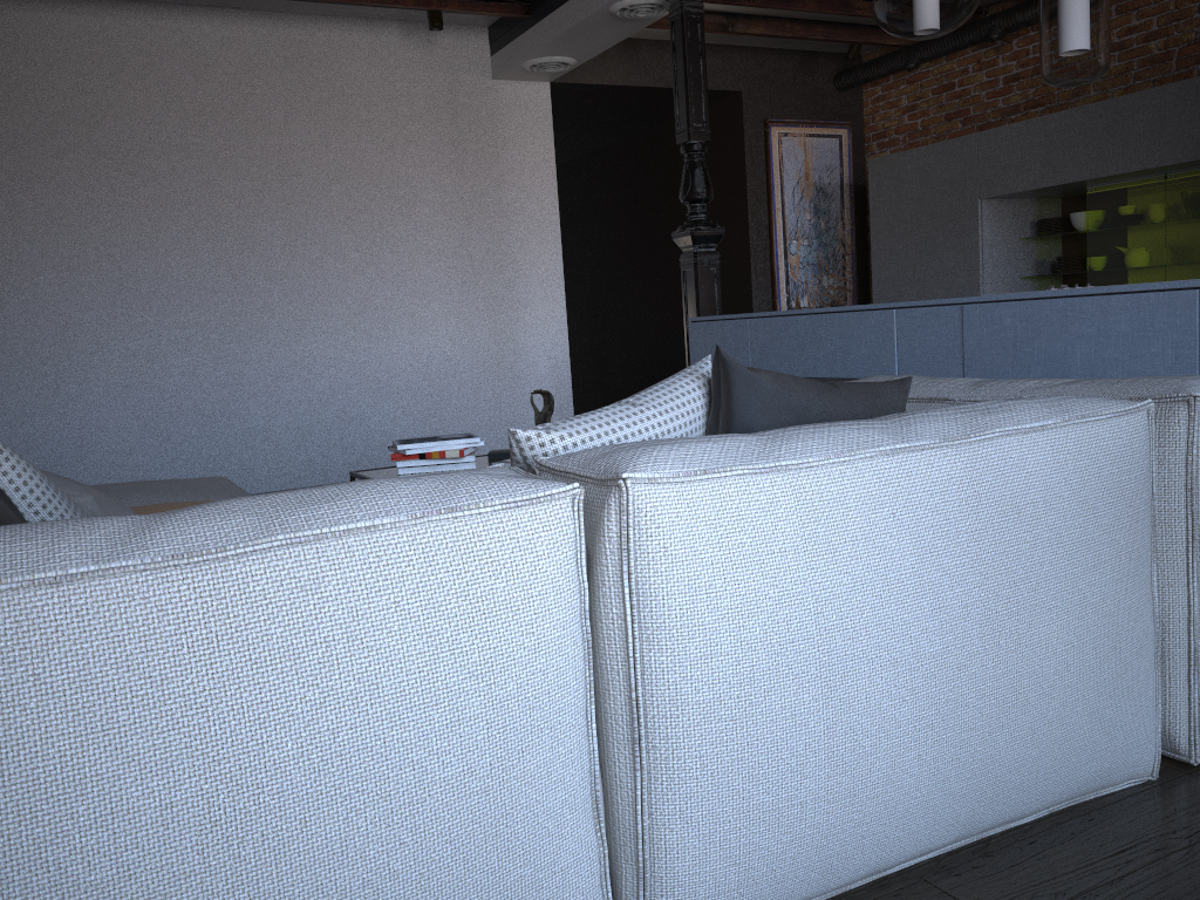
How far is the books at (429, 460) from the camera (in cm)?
339.8
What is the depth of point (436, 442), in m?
3.381
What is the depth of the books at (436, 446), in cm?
339.0
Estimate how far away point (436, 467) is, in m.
3.389
